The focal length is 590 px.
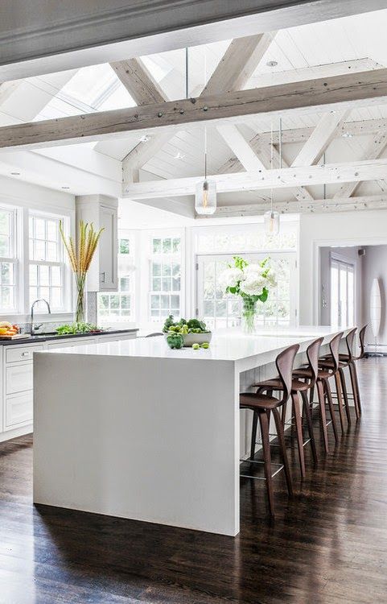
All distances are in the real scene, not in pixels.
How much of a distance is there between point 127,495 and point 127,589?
2.81 feet

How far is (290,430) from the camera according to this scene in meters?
5.40

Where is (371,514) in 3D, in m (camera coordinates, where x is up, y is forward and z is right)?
(-1.18, 3.27, 0.99)

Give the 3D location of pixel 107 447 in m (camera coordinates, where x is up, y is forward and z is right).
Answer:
(-0.83, 3.35, -0.49)

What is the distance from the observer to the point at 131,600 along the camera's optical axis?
2354 mm

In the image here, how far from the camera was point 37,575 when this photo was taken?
2.57 meters

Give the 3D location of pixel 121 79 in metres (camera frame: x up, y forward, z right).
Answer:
(1.83, 4.85, -0.60)

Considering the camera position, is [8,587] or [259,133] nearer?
[8,587]

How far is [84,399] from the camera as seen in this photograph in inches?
135

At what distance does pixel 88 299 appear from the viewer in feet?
24.5

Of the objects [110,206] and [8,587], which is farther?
[110,206]

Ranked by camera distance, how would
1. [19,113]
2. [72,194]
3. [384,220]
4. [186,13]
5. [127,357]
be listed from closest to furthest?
[186,13]
[127,357]
[19,113]
[72,194]
[384,220]

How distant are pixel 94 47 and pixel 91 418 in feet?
6.60

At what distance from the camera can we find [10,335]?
550cm

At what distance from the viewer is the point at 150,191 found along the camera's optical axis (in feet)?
24.6

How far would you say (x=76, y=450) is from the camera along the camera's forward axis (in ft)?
11.3

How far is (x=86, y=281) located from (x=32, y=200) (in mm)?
1261

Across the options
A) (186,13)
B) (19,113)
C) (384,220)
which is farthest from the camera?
(384,220)

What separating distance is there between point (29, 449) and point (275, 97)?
3.31 metres

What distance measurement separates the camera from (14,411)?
17.3 feet

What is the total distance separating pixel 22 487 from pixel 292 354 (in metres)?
1.93

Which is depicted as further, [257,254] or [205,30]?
[257,254]

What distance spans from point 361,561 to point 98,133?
10.5ft
